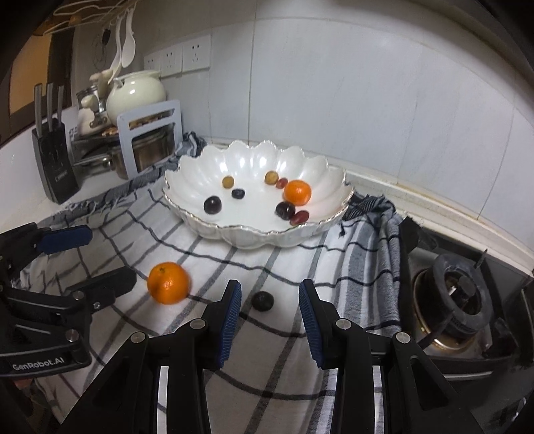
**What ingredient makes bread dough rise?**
Yeast

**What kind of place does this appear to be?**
It looks like a kitchen counter against a pale tiled wall.

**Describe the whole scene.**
A white bowl with a wavy rim sits on a striped cloth, holding several small round items in orange, brown and dark colours. An orange fruit and a small dark round item lie on the cloth in front of it, with black robot grippers reaching in. A gas burner is on the right, and knives, a pot and other cookware are on the left.

**I'd like to know the width of the small dark fruit @ (x=263, y=300). In cm, please.**
2.3

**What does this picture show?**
It shows black robot grippers with blue tips near an orange fruit and a small dark item on a cloth-covered kitchen counter, with a white bowl of small round items behind them.

